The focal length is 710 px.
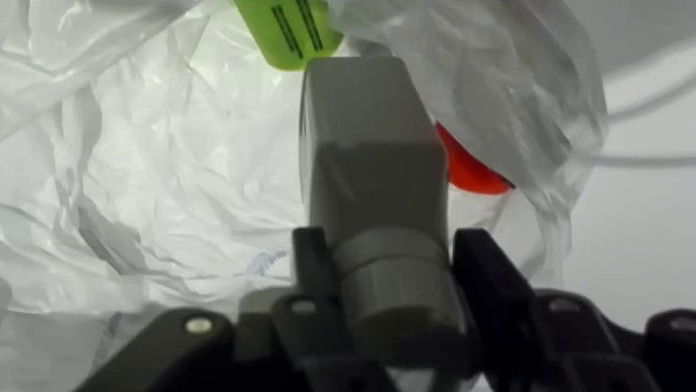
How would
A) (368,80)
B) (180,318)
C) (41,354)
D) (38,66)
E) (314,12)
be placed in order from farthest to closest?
(41,354)
(314,12)
(38,66)
(368,80)
(180,318)

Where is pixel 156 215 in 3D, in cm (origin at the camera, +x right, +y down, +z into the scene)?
(-10.9, 1.1, 39.5)

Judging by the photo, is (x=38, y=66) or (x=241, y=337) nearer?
(x=241, y=337)

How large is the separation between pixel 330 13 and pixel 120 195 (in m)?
0.18

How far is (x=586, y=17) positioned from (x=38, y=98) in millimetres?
243

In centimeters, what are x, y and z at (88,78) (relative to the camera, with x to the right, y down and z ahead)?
(-9.3, -4.2, 24.7)

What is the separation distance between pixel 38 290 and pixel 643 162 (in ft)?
1.07

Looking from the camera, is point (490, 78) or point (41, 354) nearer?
point (490, 78)

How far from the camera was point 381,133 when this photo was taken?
180 millimetres

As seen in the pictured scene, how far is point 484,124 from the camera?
0.980ft

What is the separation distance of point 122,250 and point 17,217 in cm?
7.2

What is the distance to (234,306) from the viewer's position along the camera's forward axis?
16.61 inches

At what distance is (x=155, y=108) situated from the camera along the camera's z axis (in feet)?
1.15

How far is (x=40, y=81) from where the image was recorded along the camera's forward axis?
0.799 ft

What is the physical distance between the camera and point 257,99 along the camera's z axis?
0.35 m

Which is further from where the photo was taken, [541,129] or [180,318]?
[541,129]

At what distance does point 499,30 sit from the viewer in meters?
0.27

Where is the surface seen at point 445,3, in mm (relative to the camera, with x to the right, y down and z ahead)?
(34, -69, 259)

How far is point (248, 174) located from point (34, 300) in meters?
0.13

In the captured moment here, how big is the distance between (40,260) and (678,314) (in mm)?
308

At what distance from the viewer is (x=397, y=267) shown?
0.15 metres

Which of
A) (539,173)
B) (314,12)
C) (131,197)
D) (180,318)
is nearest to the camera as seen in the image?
(180,318)

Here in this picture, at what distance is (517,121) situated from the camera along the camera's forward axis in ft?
0.97
